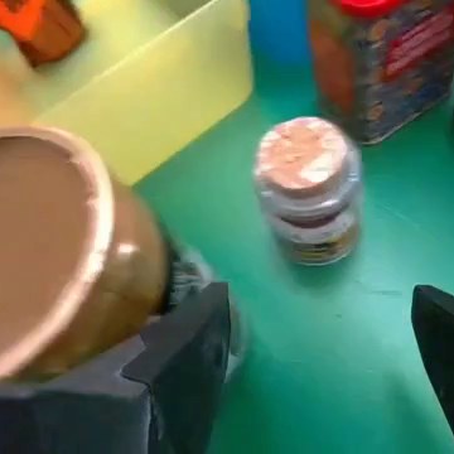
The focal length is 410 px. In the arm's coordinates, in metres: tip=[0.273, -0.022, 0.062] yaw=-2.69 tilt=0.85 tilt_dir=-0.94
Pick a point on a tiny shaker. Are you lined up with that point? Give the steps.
Tiny shaker: at (308, 189)
Going straight down, the gripper lands at: (345, 347)
Error right in the picture ≈ -0.004 m
Error up in the picture ≈ 0.038 m
Picture right, in the arm's axes = (cos(yaw), sin(yaw)) = (cos(-2.69), sin(-2.69)) = (-0.900, -0.436)
Picture up, in the arm's axes = (-sin(yaw), cos(yaw)) = (0.436, -0.900)
Move = error right × picture right + error up × picture up = -0.004 × (-0.900, -0.436) + 0.038 × (0.436, -0.900) = (0.020, -0.032) m
Goal = tip + move = (0.273, -0.022) + (0.020, -0.032) = (0.293, -0.054) m
Length of the move = √(0.020² + (-0.032)²) = 0.038 m
Lined up (within 0.02 m)? 0.038 ≥ 0.02, so no
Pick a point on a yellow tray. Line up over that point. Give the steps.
Yellow tray: at (168, 76)
Going straight down, the gripper lands at: (345, 347)
Error right in the picture ≈ -0.064 m
Error up in the picture ≈ 0.104 m
Picture right, in the arm's axes = (cos(yaw), sin(yaw)) = (cos(-2.69), sin(-2.69)) = (-0.900, -0.436)
Picture up, in the arm's axes = (-sin(yaw), cos(yaw)) = (0.436, -0.900)
Move = error right × picture right + error up × picture up = -0.064 × (-0.900, -0.436) + 0.104 × (0.436, -0.900) = (0.103, -0.066) m
Goal = tip + move = (0.273, -0.022) + (0.103, -0.066) = (0.376, -0.088) m
Length of the move = √(0.103² + (-0.066)²) = 0.122 m
Lined up before moving (within 0.02 m)? 0.122 ≥ 0.02, so no
